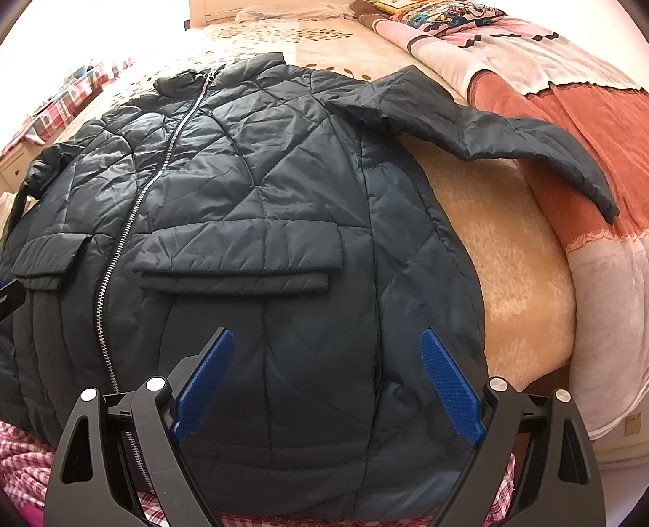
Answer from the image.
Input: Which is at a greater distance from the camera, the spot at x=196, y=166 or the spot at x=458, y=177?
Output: The spot at x=458, y=177 lies farther out.
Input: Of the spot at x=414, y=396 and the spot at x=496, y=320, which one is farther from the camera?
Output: The spot at x=496, y=320, by depth.
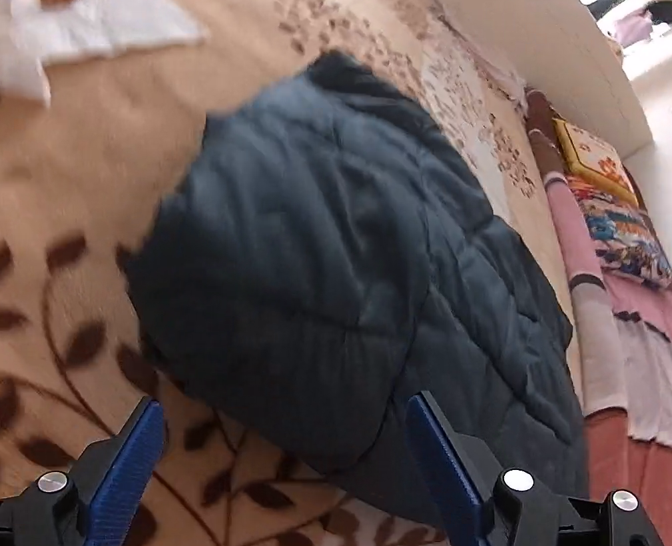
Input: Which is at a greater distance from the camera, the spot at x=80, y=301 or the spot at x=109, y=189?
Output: The spot at x=109, y=189 lies farther out.
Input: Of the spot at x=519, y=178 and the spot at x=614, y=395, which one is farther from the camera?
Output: The spot at x=519, y=178, by depth.
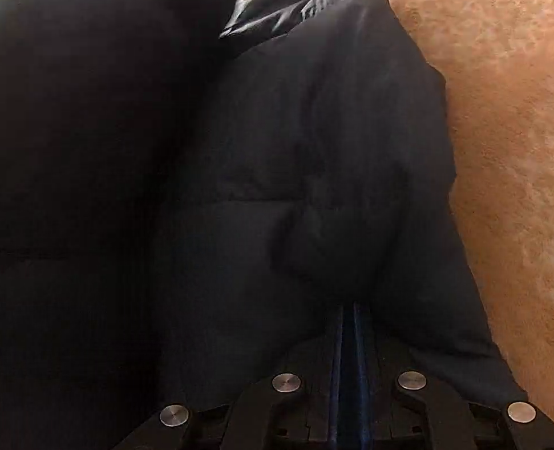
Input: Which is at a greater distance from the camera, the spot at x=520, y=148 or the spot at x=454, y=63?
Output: The spot at x=454, y=63 lies farther out.
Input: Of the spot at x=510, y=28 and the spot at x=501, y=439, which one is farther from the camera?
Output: The spot at x=510, y=28, by depth.
